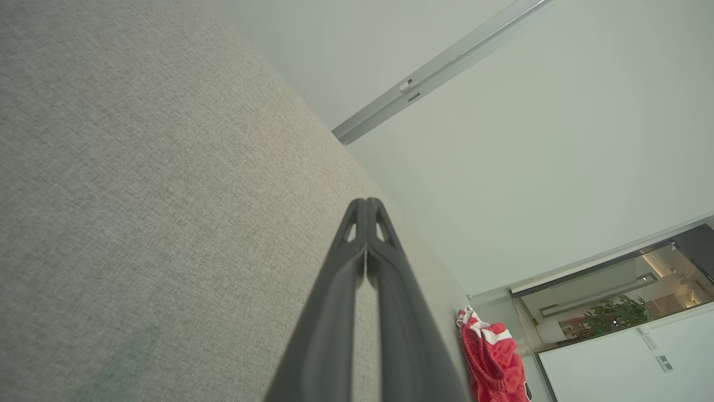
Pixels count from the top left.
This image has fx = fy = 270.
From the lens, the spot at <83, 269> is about 12.9 centimetres away.
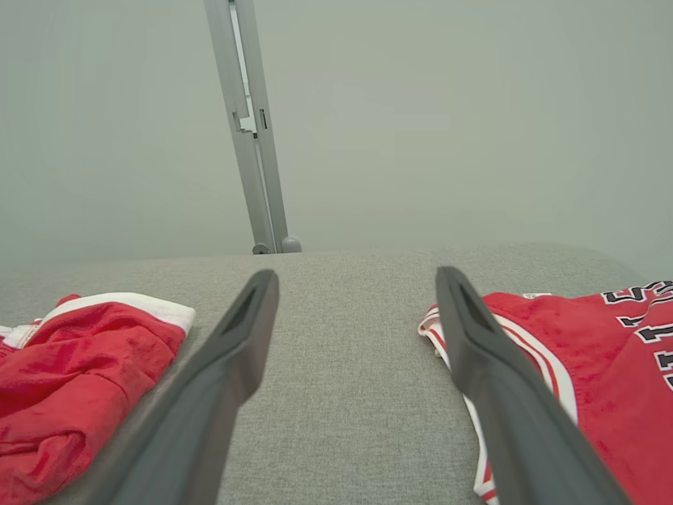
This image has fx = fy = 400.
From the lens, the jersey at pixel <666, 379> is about 24.7 centimetres away.
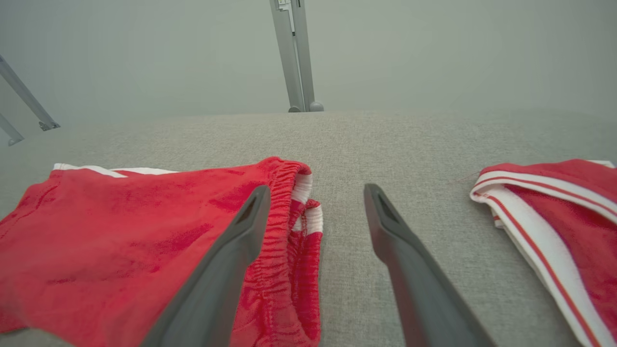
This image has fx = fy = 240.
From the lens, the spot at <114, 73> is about 69.6 centimetres away.
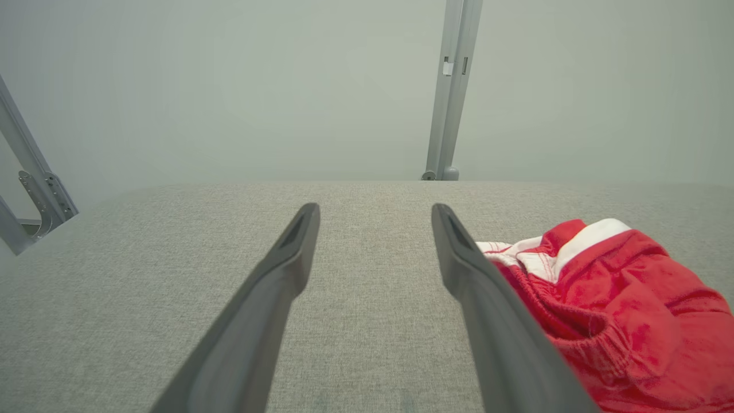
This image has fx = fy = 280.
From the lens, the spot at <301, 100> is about 61.3 centimetres away.
